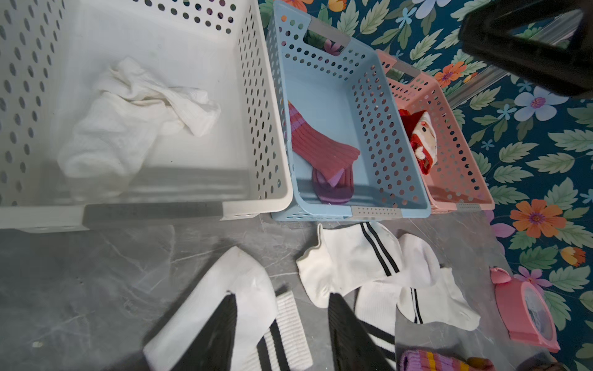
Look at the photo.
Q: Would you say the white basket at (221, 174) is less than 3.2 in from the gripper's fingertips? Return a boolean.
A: False
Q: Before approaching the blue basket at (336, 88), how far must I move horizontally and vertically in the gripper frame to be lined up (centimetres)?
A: Right 10.3 cm, up 6.4 cm
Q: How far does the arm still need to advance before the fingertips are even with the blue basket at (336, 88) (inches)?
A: 15.9 in
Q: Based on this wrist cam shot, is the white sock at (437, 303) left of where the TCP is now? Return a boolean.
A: False
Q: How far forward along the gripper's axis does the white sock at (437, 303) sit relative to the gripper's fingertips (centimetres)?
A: 16.1 cm
